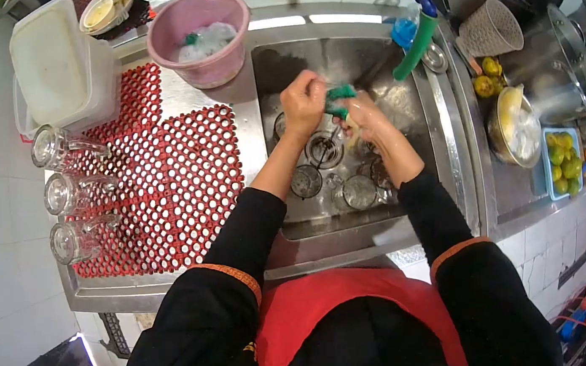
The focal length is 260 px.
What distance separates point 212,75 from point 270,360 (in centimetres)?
41.1

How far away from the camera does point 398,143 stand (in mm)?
366

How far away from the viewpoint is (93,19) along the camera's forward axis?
0.420 m

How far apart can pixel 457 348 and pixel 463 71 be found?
0.577m

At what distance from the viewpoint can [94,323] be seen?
118.1 cm

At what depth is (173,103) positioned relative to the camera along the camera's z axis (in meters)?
0.463

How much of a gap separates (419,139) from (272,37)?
15.89 inches

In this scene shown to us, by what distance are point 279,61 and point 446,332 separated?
2.074 feet

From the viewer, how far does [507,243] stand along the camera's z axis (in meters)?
1.343

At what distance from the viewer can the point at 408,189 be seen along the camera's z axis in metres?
0.362

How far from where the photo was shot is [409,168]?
0.357m

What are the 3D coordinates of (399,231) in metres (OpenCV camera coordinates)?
(0.212, 0.095, 0.481)

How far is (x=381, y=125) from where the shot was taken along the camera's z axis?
14.75 inches

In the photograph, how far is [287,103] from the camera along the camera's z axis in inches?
15.59

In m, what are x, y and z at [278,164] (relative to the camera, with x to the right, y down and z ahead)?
(-0.021, -0.028, 0.385)

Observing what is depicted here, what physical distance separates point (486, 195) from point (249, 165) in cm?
51.3

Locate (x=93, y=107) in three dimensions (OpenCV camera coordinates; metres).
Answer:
(-0.349, -0.138, 0.343)

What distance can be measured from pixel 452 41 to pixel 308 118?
44.3 cm
